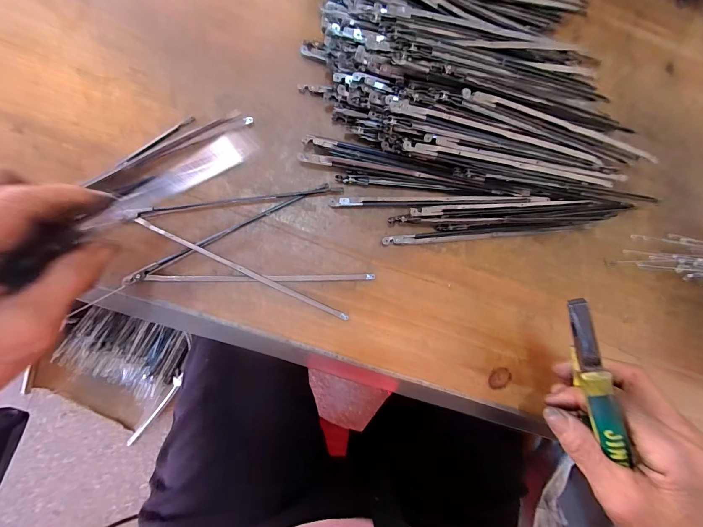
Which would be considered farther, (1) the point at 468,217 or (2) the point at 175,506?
(2) the point at 175,506

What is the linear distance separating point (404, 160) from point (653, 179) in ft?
0.813

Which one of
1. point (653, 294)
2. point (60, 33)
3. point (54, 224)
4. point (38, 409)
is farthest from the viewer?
point (38, 409)

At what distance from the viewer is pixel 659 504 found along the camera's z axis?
18.5 centimetres

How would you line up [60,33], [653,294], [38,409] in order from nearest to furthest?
1. [60,33]
2. [653,294]
3. [38,409]

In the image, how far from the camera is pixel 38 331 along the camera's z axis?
154 mm

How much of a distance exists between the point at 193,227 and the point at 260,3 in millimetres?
194

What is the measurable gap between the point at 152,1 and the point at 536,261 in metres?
0.384

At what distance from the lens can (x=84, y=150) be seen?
0.797ft

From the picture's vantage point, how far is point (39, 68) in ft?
0.775

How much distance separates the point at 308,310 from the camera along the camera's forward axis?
0.258 meters

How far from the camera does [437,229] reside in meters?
0.265

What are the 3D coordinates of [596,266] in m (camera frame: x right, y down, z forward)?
(0.221, 0.003, 0.285)

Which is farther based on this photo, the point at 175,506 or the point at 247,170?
the point at 175,506

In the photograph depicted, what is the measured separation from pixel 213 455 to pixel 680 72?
1.937ft

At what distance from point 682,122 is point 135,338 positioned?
1012mm

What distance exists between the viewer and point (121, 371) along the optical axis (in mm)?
764

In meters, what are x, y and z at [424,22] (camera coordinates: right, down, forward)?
(0.055, -0.181, 0.237)

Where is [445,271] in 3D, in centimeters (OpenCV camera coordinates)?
(8.0, 0.7, 27.0)

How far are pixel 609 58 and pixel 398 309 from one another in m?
0.308

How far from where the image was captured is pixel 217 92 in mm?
257

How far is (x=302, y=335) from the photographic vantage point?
25.6 cm

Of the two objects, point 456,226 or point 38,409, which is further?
point 38,409
